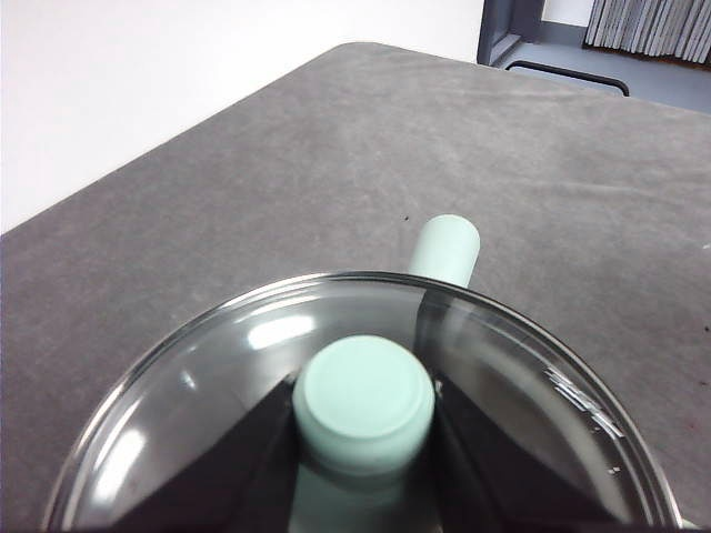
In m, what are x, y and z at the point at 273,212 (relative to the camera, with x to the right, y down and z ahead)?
(-0.081, -0.049, 0.456)

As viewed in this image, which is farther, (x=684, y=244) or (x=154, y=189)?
(x=154, y=189)

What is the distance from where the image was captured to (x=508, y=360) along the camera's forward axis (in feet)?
0.508

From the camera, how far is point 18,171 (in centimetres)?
42.4

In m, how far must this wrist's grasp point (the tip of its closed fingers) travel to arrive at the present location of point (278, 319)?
0.052

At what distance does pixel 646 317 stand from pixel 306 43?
0.544 meters

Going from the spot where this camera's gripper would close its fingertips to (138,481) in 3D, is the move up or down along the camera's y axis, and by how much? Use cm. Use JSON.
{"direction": "down", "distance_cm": 2.8}

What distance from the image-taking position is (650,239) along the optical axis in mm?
434

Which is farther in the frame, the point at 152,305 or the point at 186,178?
the point at 186,178

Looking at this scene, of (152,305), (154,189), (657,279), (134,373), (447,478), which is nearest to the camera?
(447,478)

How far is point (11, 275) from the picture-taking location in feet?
1.288

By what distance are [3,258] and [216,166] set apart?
19.8 cm

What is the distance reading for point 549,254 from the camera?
0.418 meters

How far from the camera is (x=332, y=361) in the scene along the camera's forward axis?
0.343ft

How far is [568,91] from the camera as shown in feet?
2.129

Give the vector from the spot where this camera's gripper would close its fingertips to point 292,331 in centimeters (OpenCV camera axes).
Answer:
(-2.4, -0.9, 4.1)

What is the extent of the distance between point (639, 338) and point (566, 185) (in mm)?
188

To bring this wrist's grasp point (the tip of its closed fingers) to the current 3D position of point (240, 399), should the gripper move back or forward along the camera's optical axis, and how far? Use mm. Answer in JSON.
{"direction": "forward", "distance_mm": 32}

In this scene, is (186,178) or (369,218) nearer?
(369,218)

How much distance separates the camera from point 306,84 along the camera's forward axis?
652 millimetres

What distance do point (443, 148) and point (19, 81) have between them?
15.24 inches

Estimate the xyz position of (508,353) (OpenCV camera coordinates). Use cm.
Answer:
(4.4, 2.7, 15.6)

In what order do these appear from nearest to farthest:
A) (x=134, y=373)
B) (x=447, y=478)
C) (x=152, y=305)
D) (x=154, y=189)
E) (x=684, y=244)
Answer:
1. (x=447, y=478)
2. (x=134, y=373)
3. (x=152, y=305)
4. (x=684, y=244)
5. (x=154, y=189)

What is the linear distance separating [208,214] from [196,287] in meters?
0.091

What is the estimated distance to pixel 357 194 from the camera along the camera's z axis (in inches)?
18.85

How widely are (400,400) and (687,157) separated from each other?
56.5cm

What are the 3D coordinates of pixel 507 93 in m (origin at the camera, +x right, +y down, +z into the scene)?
(0.181, -0.220, 0.641)
